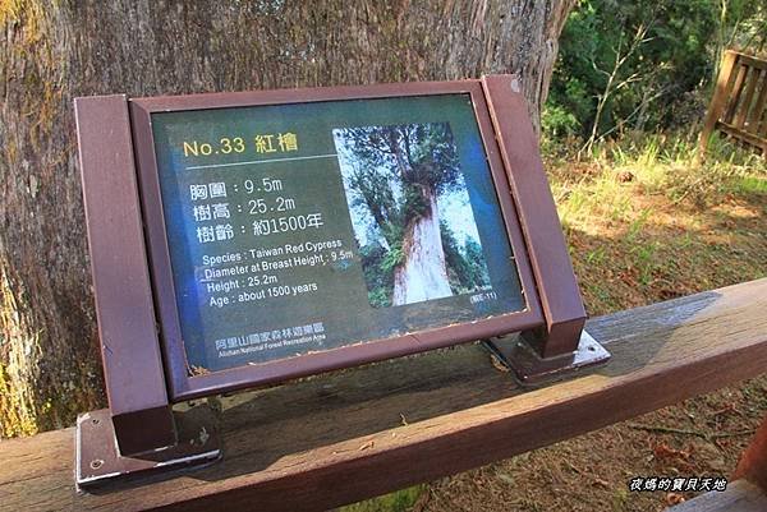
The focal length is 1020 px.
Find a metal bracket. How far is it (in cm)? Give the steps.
Position in the image: (156, 461)
Endpoints: (76, 457), (217, 439)
Size in pixels = sqrt((217 - 76)**2 + (457 - 439)**2) = 142 px
Physical size ~ 14.7 cm
Distance = focal length * physical size / size in pixels = 1020 * 14.7 / 142 = 105.6 cm
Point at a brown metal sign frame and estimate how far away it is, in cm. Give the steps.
Position in the image: (152, 286)
Endpoints: (95, 282), (563, 236)
Size in pixels = sqrt((563 - 95)**2 + (282 - 236)**2) = 470 px
Physical size ~ 47.3 cm
Distance = focal length * physical size / size in pixels = 1020 * 47.3 / 470 = 102.7 cm
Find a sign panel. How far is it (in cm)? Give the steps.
Position in the image: (327, 225)
Endpoints: (164, 233), (504, 217)
Size in pixels = sqrt((504 - 164)**2 + (233 - 217)**2) = 340 px
Physical size ~ 36.2 cm
Distance = focal length * physical size / size in pixels = 1020 * 36.2 / 340 = 108.6 cm
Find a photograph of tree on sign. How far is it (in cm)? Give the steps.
Position in the image: (410, 213)
Endpoints: (381, 127), (439, 298)
Size in pixels = sqrt((439 - 381)**2 + (298 - 127)**2) = 181 px
Physical size ~ 19.9 cm
Distance = focal length * physical size / size in pixels = 1020 * 19.9 / 181 = 112.1 cm
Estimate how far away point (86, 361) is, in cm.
135.4
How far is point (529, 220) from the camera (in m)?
1.148
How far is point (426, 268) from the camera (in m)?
1.114
